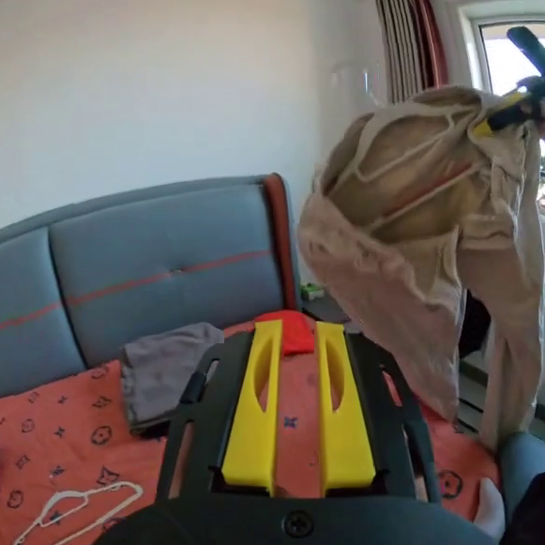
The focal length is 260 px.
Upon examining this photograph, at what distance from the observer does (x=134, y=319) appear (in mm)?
1141

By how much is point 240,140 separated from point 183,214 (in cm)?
58.2

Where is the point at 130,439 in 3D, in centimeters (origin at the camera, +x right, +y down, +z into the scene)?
(-48.3, 52.3, 67.8)

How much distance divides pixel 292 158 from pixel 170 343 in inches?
51.55

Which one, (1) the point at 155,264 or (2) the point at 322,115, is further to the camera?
(2) the point at 322,115

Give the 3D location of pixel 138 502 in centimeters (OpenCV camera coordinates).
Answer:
(-37.8, 58.4, 46.8)

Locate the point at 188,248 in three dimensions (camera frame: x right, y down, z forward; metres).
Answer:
(-0.408, -0.126, 1.250)

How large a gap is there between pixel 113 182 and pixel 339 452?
58.76 inches

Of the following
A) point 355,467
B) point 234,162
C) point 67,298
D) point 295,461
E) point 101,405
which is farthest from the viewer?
point 234,162

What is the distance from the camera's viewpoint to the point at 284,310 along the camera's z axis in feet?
4.52

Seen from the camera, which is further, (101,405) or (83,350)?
(83,350)

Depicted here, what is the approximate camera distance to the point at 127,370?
2.732 feet

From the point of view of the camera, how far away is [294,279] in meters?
1.49

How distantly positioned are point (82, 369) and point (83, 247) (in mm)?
584

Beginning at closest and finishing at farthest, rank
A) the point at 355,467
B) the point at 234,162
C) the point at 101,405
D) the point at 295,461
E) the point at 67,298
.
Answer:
the point at 355,467, the point at 295,461, the point at 101,405, the point at 67,298, the point at 234,162

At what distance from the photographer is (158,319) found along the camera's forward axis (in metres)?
1.20

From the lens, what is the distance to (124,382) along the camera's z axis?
2.610 ft

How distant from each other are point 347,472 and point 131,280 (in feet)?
4.18

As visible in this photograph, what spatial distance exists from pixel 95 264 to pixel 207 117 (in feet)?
3.15

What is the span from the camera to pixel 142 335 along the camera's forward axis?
3.763 ft

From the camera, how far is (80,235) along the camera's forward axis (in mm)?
1029

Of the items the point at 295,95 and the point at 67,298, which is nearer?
the point at 67,298

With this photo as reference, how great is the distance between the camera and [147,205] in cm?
116.3
